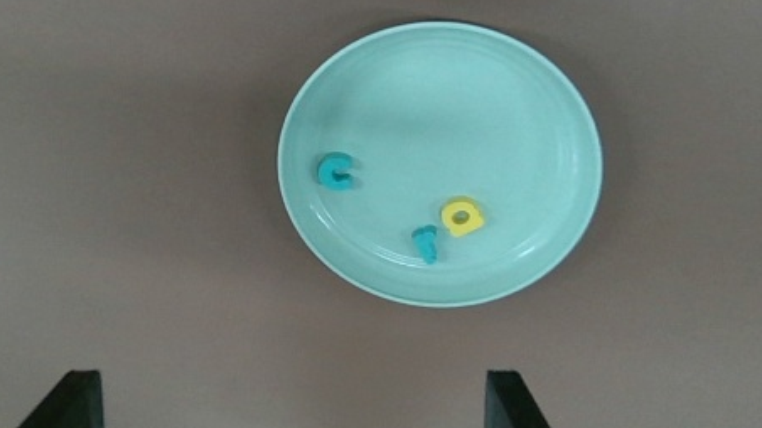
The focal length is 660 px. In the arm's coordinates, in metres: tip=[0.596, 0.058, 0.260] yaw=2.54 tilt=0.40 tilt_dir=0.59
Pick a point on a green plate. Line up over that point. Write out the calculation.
Green plate: at (535, 86)
Spot straight below the gripper: (384, 52)
Gap right in the picture ≈ 0.091 m
Gap up in the picture ≈ -0.020 m
Picture right, in the arm's axes = (cos(yaw), sin(yaw)) = (cos(2.54), sin(2.54)) = (-0.824, 0.566)
Picture up, in the arm's axes = (-sin(yaw), cos(yaw)) = (-0.566, -0.824)
Move = gap right × picture right + gap up × picture up = 0.091 × (-0.824, 0.566) + (-0.020) × (-0.566, -0.824) = (-0.064, 0.068) m
Target = tip + move = (0.596, 0.058) + (-0.064, 0.068) = (0.532, 0.126) m
Length of the move = √((-0.064)² + 0.068²) = 0.093 m
Lined up to begin with (within 0.02 m)? 0.093 ≥ 0.02, so no
